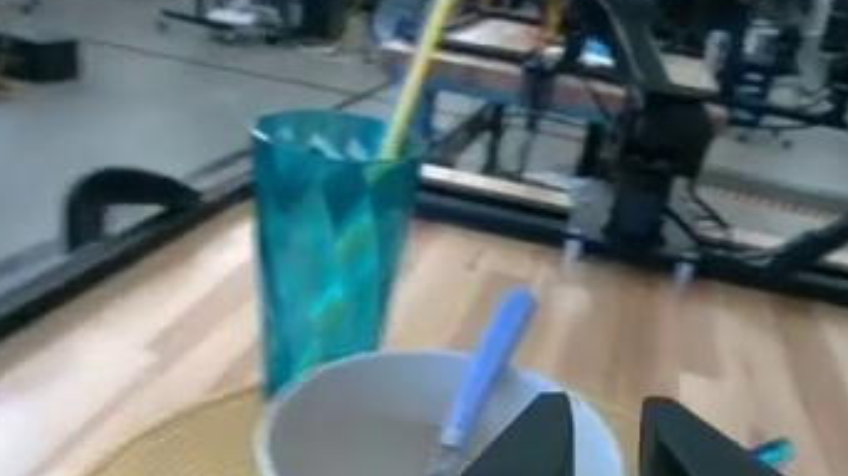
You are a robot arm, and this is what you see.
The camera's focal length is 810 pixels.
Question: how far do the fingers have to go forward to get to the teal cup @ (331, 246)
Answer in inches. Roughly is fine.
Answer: Roughly 12 inches.

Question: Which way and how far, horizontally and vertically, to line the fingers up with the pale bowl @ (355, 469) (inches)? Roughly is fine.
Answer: It needs 4 inches to the left and 6 inches down.

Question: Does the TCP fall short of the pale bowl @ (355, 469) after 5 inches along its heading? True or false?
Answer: True.

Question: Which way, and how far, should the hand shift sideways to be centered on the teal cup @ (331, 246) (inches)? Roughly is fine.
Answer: I'd say 5 inches to the left.

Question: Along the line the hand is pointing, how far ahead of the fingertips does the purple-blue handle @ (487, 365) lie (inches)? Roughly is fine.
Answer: 11 inches more.

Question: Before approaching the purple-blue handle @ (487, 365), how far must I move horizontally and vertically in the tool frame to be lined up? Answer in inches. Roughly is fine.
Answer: The sideways and vertical offset from the gripper's axis to the purple-blue handle @ (487, 365) is 2 inches to the left and 4 inches down.

